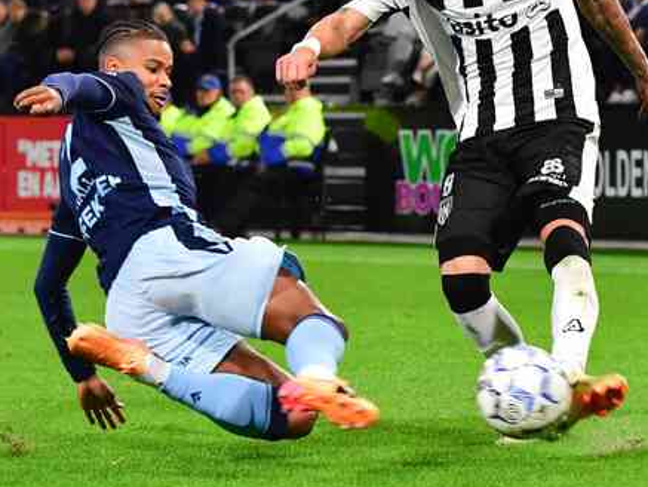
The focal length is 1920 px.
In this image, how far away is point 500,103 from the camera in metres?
7.59

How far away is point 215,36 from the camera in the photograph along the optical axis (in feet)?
78.4

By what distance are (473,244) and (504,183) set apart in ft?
1.01

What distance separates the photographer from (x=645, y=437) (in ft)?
24.5

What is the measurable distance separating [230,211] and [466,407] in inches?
536

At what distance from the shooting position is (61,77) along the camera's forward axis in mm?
6282

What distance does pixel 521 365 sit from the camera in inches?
267

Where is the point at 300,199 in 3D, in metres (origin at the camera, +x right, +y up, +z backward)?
(-0.27, 0.50, -22.02)

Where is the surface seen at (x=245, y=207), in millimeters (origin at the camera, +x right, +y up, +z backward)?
(-900, 416, -22004)

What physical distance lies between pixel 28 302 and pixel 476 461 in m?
7.96

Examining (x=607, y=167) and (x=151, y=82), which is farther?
(x=607, y=167)

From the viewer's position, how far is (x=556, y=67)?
760 centimetres

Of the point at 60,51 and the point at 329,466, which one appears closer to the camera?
the point at 329,466

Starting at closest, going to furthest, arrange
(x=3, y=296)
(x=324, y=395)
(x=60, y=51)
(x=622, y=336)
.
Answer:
(x=324, y=395) < (x=622, y=336) < (x=3, y=296) < (x=60, y=51)

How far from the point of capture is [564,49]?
7.65 meters

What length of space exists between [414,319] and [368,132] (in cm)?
906

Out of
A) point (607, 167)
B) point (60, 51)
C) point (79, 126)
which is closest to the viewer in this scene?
point (79, 126)

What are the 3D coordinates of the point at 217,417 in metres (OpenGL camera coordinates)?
(-0.36, -0.58, -6.44)

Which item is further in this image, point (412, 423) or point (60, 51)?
point (60, 51)

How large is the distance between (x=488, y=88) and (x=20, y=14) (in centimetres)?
1924

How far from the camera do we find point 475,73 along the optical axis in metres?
7.63

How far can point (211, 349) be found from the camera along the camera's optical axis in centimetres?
683

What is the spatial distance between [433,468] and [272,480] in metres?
0.60
